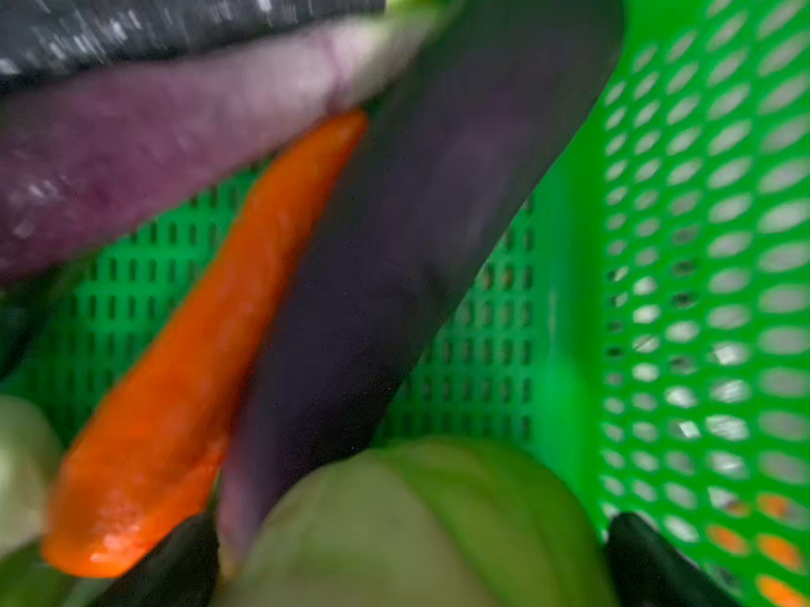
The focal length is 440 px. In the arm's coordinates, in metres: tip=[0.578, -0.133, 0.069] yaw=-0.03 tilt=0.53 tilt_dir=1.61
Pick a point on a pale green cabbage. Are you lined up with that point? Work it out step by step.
Pale green cabbage: pixel (396, 603)
Spot straight below the gripper: (409, 544)
Error right in the picture ≈ 0.000 m
Error up in the picture ≈ 0.008 m, after correcting for the viewing angle (in raw pixels, the point is below the landing spot)
Picture right, in the arm's axes = (cos(yaw), sin(yaw)) = (cos(-0.03), sin(-0.03)) = (1.000, -0.030)
Picture up, in the arm's axes = (-sin(yaw), cos(yaw)) = (0.030, 1.000)
Move = error right · picture right + error up · picture up = 0.000 · (1.000, -0.030) + 0.008 · (0.030, 1.000) = (0.000, 0.008) m
Goal = tip + move = (0.578, -0.133) + (0.000, 0.008) = (0.578, -0.125) m
Length of the move = √(0.000² + 0.008²) = 0.008 m
Lined up (within 0.02 m)? 0.008 < 0.02, so yes
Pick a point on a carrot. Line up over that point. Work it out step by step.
Carrot: pixel (204, 366)
Spot straight below the gripper: (409, 544)
Error right in the picture ≈ -0.054 m
Error up in the picture ≈ 0.034 m
Picture right, in the arm's axes = (cos(yaw), sin(yaw)) = (cos(-0.03), sin(-0.03)) = (1.000, -0.030)
Picture up, in the arm's axes = (-sin(yaw), cos(yaw)) = (0.030, 1.000)
Move = error right · picture right + error up · picture up = -0.054 · (1.000, -0.030) + 0.034 · (0.030, 1.000) = (-0.053, 0.036) m
Goal = tip + move = (0.578, -0.133) + (-0.053, 0.036) = (0.525, -0.097) m
Length of the move = √((-0.053)² + 0.036²) = 0.064 m
Already lined up (within 0.02 m)? 0.064 ≥ 0.02, so no
